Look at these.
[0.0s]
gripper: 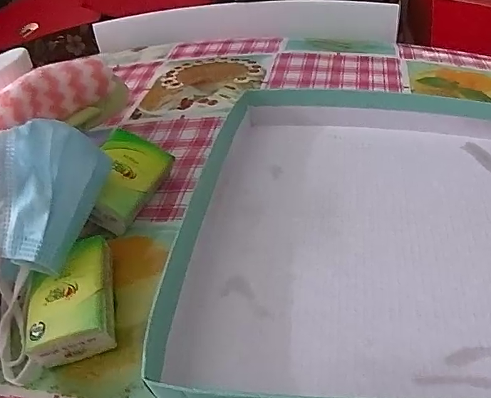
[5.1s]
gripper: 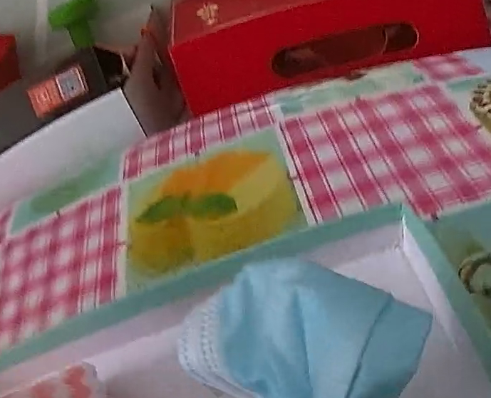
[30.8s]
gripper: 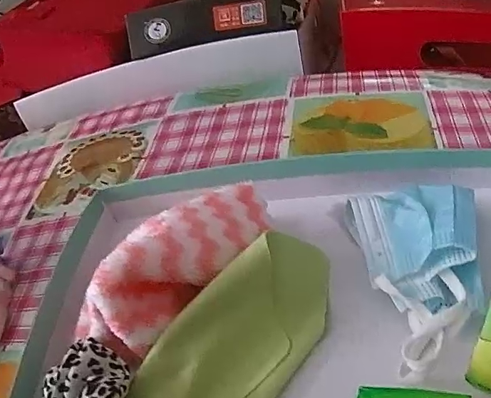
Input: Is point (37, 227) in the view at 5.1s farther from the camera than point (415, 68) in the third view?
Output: no
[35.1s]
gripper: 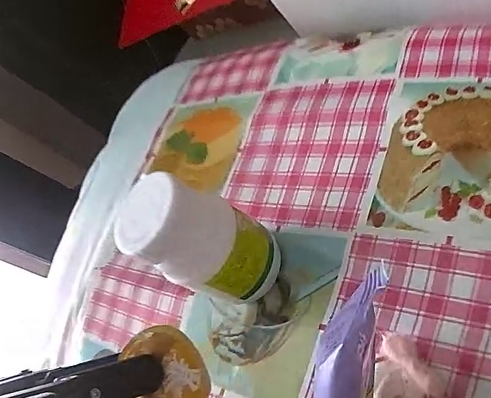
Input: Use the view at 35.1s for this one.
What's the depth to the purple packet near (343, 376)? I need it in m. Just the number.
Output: 0.105
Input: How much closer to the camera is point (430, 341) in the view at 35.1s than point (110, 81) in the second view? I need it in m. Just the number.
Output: 0.200
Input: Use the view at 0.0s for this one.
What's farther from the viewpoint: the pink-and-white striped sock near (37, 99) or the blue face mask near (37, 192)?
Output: pink-and-white striped sock
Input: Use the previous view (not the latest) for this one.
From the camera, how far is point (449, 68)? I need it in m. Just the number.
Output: 0.462
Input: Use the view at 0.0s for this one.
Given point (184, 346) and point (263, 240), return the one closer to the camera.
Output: point (184, 346)
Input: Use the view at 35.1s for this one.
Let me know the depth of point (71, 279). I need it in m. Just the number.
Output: 0.448
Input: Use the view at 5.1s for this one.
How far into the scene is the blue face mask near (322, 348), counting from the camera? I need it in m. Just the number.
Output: 0.101
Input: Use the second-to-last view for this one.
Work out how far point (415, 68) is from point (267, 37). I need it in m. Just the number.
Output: 0.172
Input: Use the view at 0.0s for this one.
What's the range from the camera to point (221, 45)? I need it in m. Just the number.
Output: 0.478
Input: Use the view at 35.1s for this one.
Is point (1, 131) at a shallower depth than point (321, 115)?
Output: no
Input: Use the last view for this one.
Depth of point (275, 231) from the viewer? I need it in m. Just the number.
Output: 0.308
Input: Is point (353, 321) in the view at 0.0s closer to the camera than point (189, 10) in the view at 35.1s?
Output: yes
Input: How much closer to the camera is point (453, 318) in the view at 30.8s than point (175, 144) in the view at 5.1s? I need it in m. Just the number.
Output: 0.166
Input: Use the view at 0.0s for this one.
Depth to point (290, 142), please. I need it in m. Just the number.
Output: 0.313
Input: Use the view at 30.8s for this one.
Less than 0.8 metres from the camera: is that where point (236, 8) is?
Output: yes
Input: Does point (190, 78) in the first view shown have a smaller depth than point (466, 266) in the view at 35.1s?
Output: no
